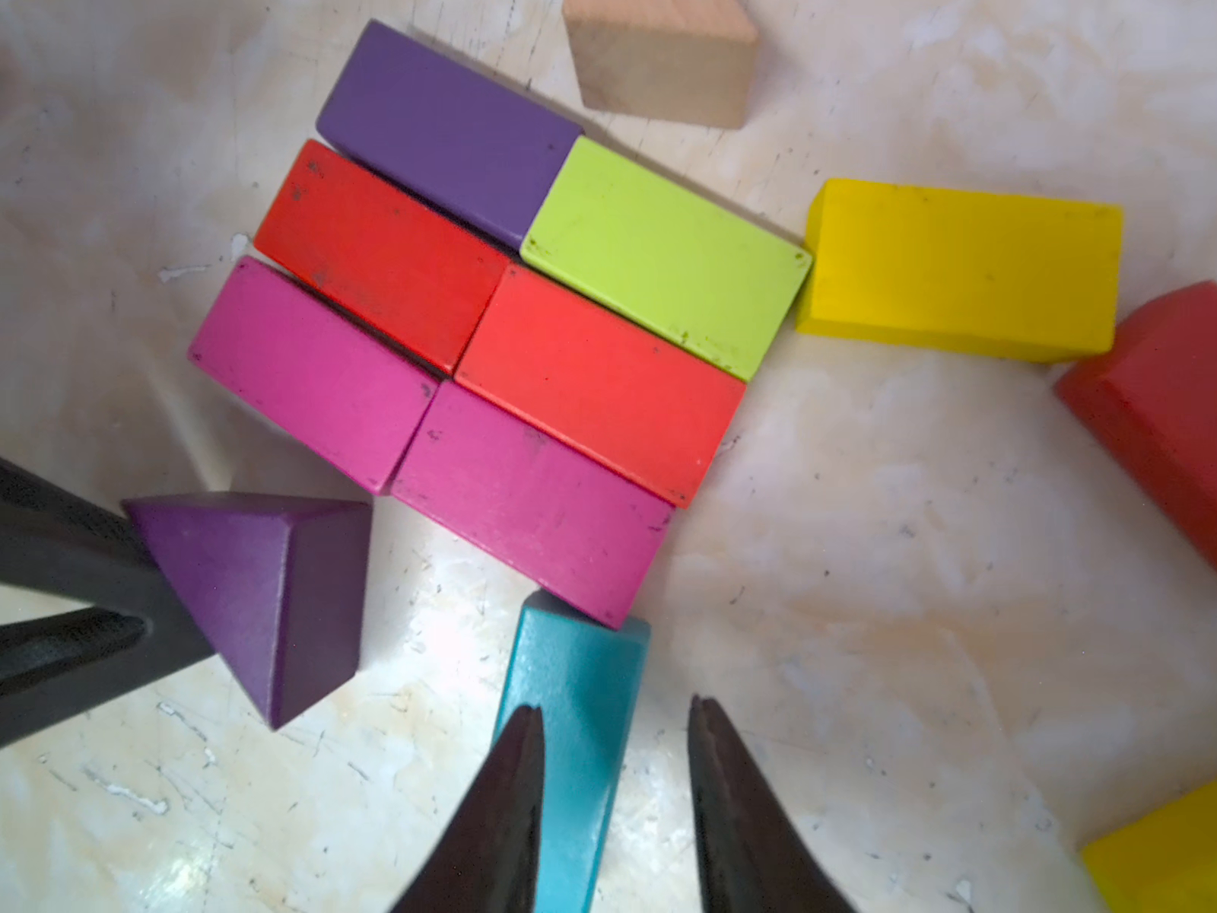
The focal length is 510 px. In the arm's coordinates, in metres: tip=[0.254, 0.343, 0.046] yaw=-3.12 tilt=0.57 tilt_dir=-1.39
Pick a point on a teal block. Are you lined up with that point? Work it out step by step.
Teal block: at (579, 672)
Spot straight below the gripper: (623, 695)
Error right in the picture ~ -0.010 m
Error up in the picture ~ 0.004 m
Picture right, in the arm's axes = (cos(yaw), sin(yaw)) = (cos(-3.12), sin(-3.12)) = (-1.000, -0.022)
Picture up, in the arm's axes = (-sin(yaw), cos(yaw)) = (0.022, -1.000)
Move = error right * picture right + error up * picture up = -0.010 * (-1.000, -0.022) + 0.004 * (0.022, -1.000) = (0.010, -0.004) m
New position = tip + move = (0.254, 0.343) + (0.010, -0.004) = (0.264, 0.339) m
Distance to move = sqrt(0.010**2 + (-0.004)**2) = 0.011 m
Lined up (within 0.02 m)? 0.011 < 0.02, so yes
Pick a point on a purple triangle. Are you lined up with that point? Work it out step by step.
Purple triangle: at (272, 594)
Spot straight below the gripper: (623, 695)
Error right in the picture ~ -0.071 m
Error up in the picture ~ 0.022 m
Picture right, in the arm's axes = (cos(yaw), sin(yaw)) = (cos(-3.12), sin(-3.12)) = (-1.000, -0.022)
Picture up, in the arm's axes = (-sin(yaw), cos(yaw)) = (0.022, -1.000)
Move = error right * picture right + error up * picture up = -0.071 * (-1.000, -0.022) + 0.022 * (0.022, -1.000) = (0.071, -0.020) m
New position = tip + move = (0.254, 0.343) + (0.071, -0.020) = (0.325, 0.323) m
Distance to move = sqrt(0.071**2 + (-0.020)**2) = 0.074 m
Lined up (within 0.02 m)? 0.074 >= 0.02, so no
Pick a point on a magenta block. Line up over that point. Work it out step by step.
Magenta block: at (312, 370)
Spot straight below the gripper: (623, 695)
Error right in the picture ~ -0.075 m
Error up in the picture ~ 0.068 m
Picture right, in the arm's axes = (cos(yaw), sin(yaw)) = (cos(-3.12), sin(-3.12)) = (-1.000, -0.022)
Picture up, in the arm's axes = (-sin(yaw), cos(yaw)) = (0.022, -1.000)
Move = error right * picture right + error up * picture up = -0.075 * (-1.000, -0.022) + 0.068 * (0.022, -1.000) = (0.076, -0.066) m
New position = tip + move = (0.254, 0.343) + (0.076, -0.066) = (0.330, 0.277) m
Distance to move = sqrt(0.076**2 + (-0.066)**2) = 0.101 m
Already lined up (within 0.02 m)? 0.101 >= 0.02, so no
